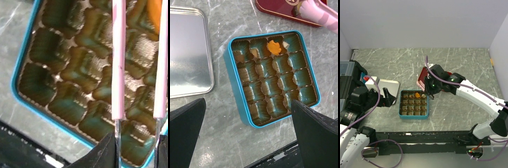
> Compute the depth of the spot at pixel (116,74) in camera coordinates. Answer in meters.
~0.14 meters
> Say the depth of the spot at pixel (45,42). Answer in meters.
~0.34 meters
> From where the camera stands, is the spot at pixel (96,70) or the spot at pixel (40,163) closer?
the spot at pixel (96,70)
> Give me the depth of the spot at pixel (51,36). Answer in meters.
~0.34 meters
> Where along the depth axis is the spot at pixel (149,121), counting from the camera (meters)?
~0.31 meters
